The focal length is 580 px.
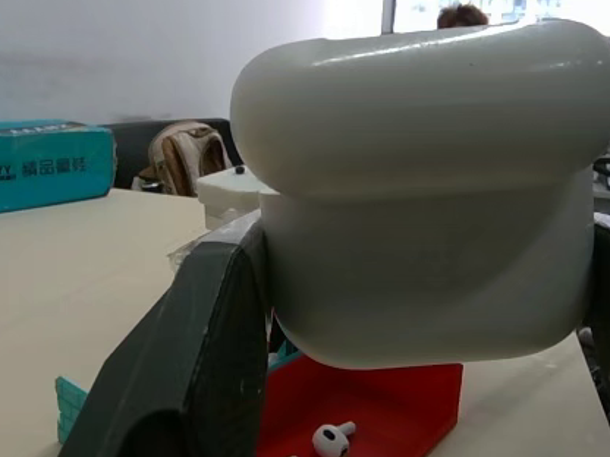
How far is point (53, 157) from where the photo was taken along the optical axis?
2.616 ft

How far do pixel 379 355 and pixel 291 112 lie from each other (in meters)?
0.041

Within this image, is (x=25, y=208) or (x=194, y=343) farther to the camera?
(x=25, y=208)

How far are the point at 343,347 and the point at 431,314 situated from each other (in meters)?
0.015

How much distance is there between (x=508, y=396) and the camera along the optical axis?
358 millimetres

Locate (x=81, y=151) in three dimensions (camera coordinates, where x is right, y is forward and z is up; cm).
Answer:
(-30.7, 82.1, 10.7)

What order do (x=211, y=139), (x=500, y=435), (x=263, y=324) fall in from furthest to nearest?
(x=211, y=139) → (x=500, y=435) → (x=263, y=324)

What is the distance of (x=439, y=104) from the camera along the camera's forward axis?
0.235 ft

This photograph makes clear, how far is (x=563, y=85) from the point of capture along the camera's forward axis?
0.069 metres

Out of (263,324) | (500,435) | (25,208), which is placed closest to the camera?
(263,324)

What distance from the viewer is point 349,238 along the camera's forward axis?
86 mm

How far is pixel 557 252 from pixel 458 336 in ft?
0.065

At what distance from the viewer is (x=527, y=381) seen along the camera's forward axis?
0.378 m

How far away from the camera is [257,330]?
3.37 inches

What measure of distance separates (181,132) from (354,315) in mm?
1072

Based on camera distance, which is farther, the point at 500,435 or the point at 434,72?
the point at 500,435

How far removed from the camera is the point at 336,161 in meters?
0.076

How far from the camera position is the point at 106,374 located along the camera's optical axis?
0.218 ft

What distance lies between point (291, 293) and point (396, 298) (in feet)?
0.054

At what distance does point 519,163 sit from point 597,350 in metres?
0.034

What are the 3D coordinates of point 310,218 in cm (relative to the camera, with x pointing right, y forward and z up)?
(0.1, 8.7, 0.1)

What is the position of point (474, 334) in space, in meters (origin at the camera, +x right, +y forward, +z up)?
(0.026, 0.087, -0.016)
